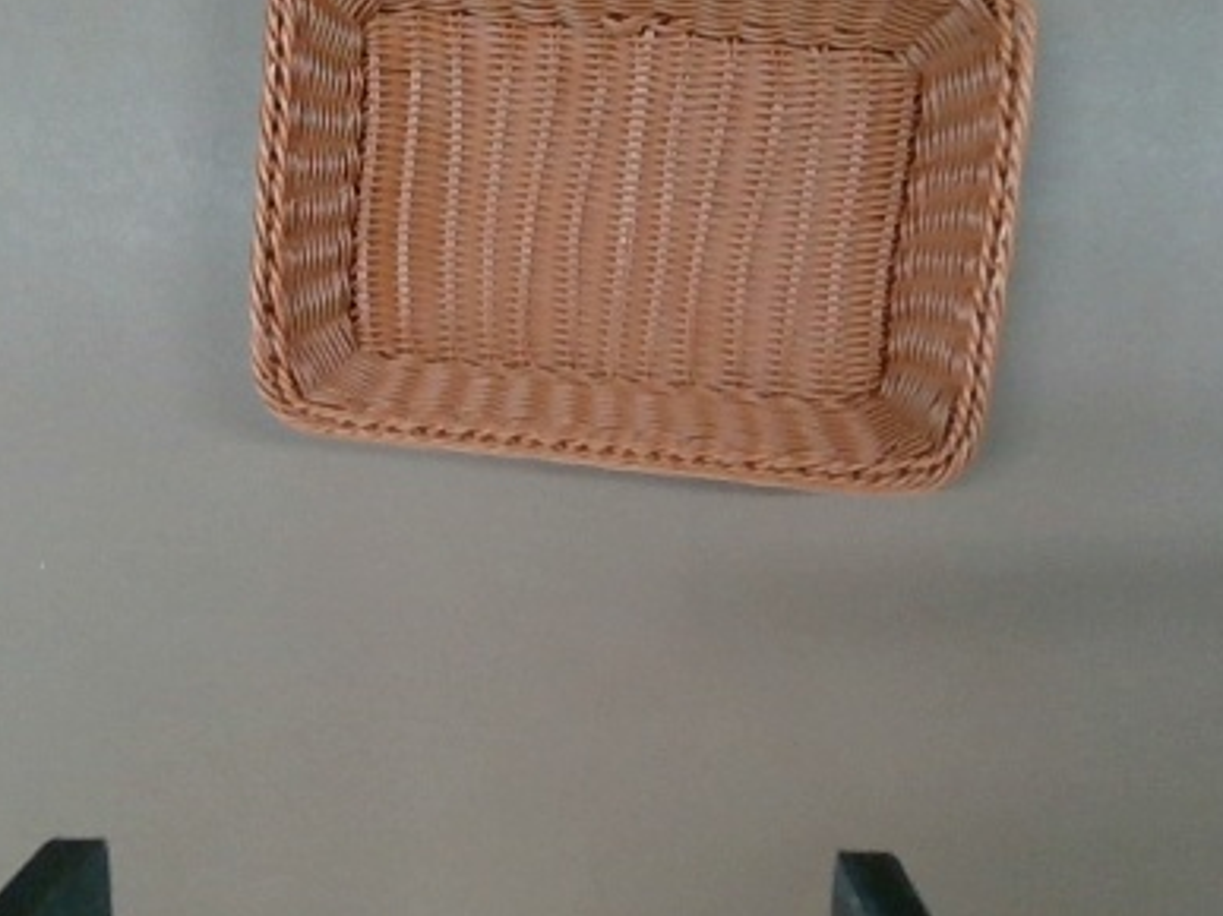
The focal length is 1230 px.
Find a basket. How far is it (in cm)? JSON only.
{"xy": [627, 191], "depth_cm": 61.4}
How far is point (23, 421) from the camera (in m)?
0.643
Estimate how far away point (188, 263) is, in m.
0.627
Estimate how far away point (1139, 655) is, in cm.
64.4
